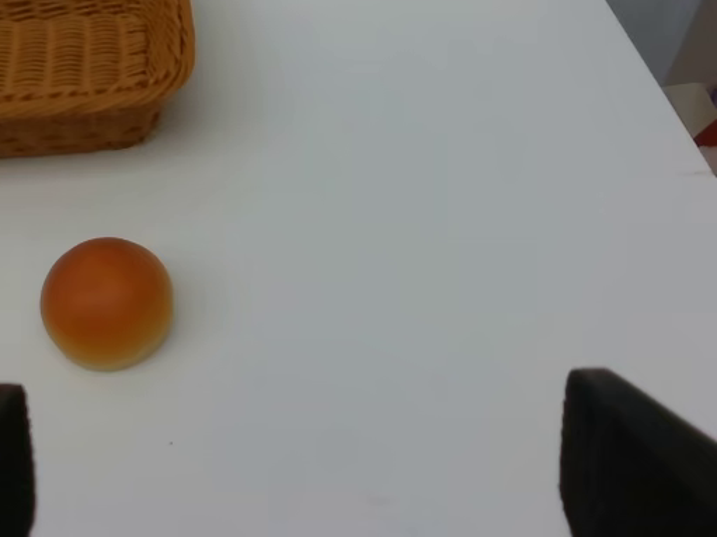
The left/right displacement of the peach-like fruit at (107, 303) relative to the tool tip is 8.1 cm to the left.
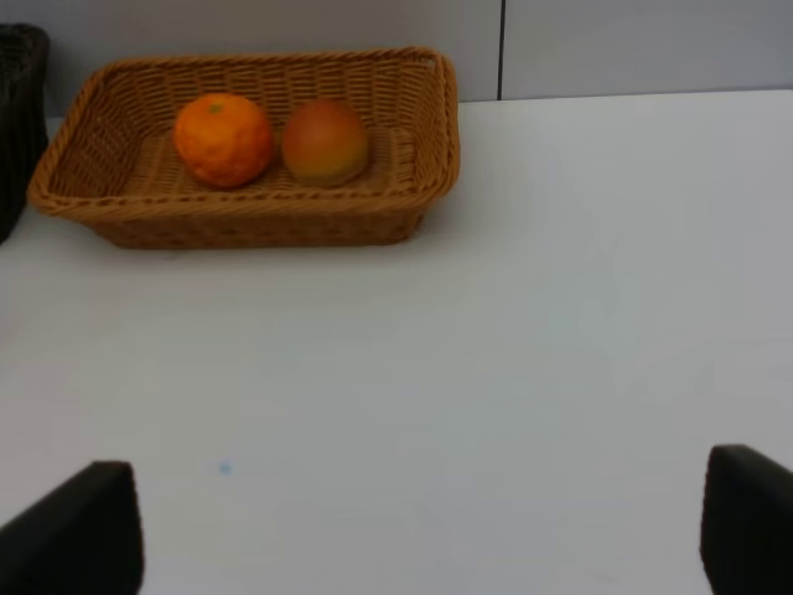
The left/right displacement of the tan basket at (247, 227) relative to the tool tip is 10.8 cm to the left.
